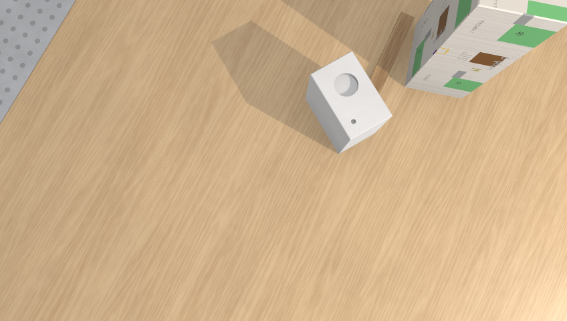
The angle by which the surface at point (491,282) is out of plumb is 90°.
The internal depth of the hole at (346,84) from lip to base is 0.2 in.
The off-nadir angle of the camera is 8°.
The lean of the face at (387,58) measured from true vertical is 90°.
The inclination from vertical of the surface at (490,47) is 0°.
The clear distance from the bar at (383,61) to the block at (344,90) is 0.2 in.
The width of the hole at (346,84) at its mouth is 0.8 in.
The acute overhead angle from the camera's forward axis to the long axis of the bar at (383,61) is 22°.
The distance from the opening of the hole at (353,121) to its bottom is 0.2 in.
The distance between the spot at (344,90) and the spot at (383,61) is 3.7 in.
